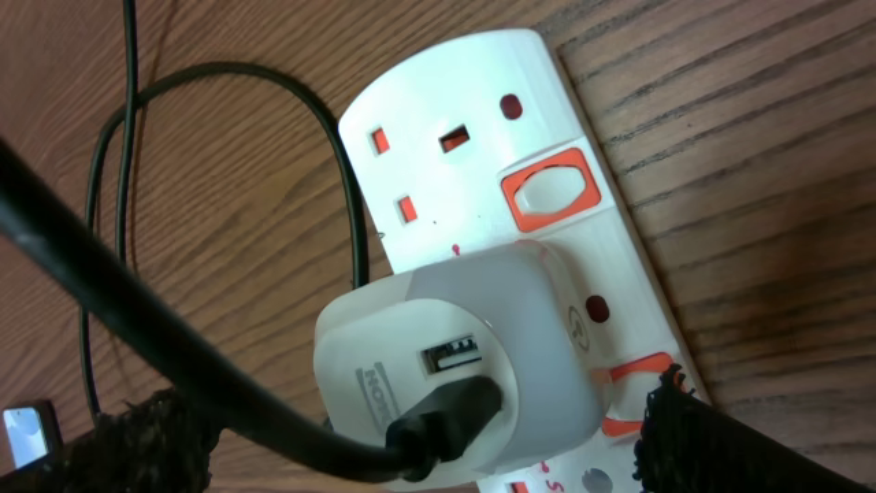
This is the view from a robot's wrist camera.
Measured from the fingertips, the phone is 395 mm away.
